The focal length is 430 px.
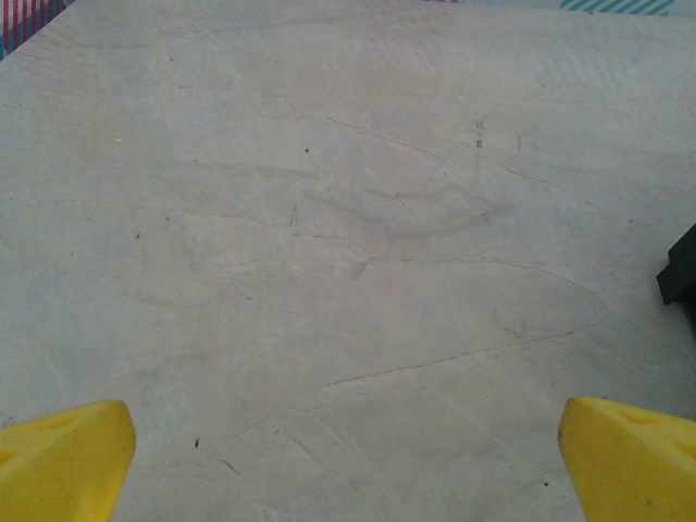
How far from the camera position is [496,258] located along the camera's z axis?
18.8 cm

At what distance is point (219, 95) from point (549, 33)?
25.2 centimetres

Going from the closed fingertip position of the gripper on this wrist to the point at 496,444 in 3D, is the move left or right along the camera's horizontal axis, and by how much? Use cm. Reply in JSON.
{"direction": "right", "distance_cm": 5.0}

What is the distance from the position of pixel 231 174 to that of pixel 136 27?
0.642ft

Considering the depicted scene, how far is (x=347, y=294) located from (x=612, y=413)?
10.8 cm

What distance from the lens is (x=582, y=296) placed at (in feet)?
0.576

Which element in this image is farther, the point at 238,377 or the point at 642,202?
the point at 642,202

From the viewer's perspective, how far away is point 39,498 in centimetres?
6.6

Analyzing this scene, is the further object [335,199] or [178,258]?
[335,199]

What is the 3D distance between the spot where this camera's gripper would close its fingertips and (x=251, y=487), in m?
0.059

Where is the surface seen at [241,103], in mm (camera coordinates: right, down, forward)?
(-61, -97, 260)

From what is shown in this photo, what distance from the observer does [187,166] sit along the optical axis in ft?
0.733

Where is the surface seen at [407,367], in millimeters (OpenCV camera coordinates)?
(24, 38, 156)

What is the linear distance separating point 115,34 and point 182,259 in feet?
0.771

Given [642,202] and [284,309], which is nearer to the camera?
[284,309]

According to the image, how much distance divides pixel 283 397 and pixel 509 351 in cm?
8.5

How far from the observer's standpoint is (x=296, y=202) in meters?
0.207

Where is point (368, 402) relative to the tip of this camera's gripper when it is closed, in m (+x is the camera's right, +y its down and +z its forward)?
(0.008, 0.013, 0.055)

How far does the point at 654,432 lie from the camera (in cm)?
7.3

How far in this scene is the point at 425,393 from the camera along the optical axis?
15.0cm

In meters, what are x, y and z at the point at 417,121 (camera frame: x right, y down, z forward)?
(0.044, -0.083, 0.249)

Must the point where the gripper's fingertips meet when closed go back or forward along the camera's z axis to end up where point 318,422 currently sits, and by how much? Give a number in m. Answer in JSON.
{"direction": "forward", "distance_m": 0.051}

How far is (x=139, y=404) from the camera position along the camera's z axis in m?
0.147

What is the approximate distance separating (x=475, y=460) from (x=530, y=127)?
192 mm

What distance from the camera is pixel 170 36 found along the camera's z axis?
0.314 m

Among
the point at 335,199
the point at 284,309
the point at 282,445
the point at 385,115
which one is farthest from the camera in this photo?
the point at 385,115

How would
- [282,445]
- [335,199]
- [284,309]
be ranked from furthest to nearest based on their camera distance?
[335,199]
[284,309]
[282,445]
